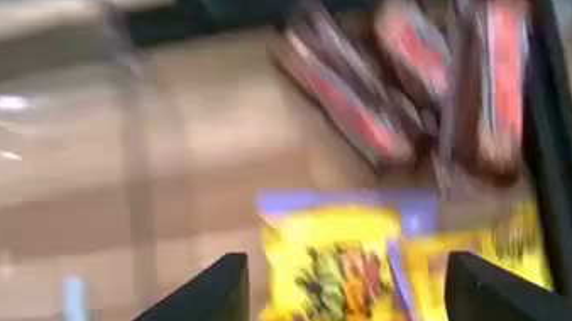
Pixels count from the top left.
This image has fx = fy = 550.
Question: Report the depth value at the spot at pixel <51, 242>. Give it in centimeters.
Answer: Its depth is about 27.8cm.

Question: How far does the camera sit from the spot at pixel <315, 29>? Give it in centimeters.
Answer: Approximately 26.2cm.

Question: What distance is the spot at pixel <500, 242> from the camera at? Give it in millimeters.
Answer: Roughly 241mm.

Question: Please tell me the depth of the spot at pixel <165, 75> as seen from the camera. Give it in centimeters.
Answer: About 28.6cm.

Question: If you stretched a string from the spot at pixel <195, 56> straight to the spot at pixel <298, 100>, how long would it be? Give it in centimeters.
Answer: It's about 5.8cm.

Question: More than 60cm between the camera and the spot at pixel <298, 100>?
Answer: no

